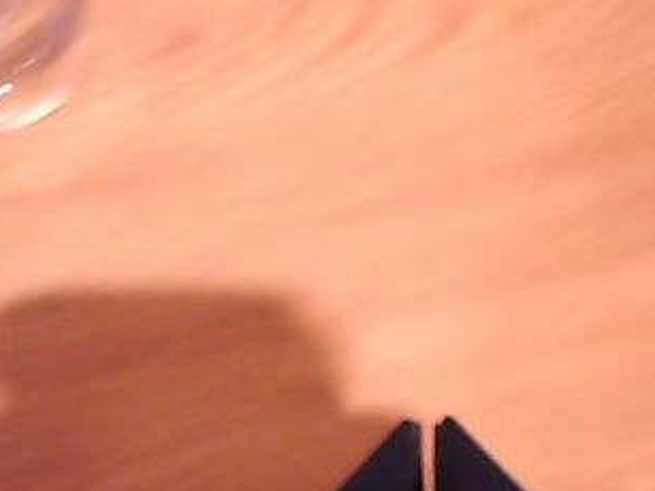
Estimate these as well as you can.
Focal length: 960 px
From where the picture was taken, the desk at (551,99) is about 32.1 cm away.
Measured from the camera, the point at (265,231) is 28.7 cm away.
Looking through the camera, the point at (468,344) is about 28.3 cm away.
Measured from the camera, the point at (585,248) is 30.1 cm away.
For the point at (237,389) versus the point at (592,116), the deeper object is the point at (592,116).
The point at (453,274) is at a depth of 29.1 cm.
